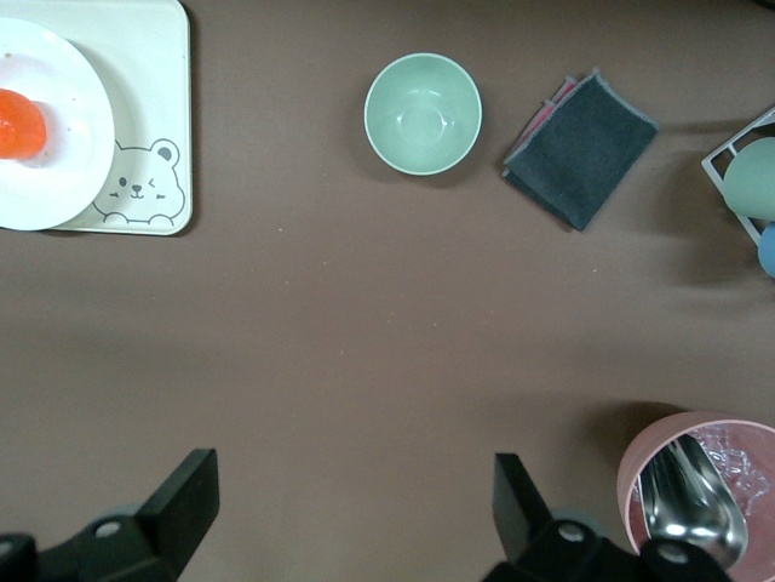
Which vertical rule-of-thirds line is the orange at (22, 126) farther from: right or left?
A) right B) left
A)
If this photo were rotated a quarter turn anticlockwise, which part would the plate at (46, 188) end up in, bottom or top?
A) bottom B) top
A)
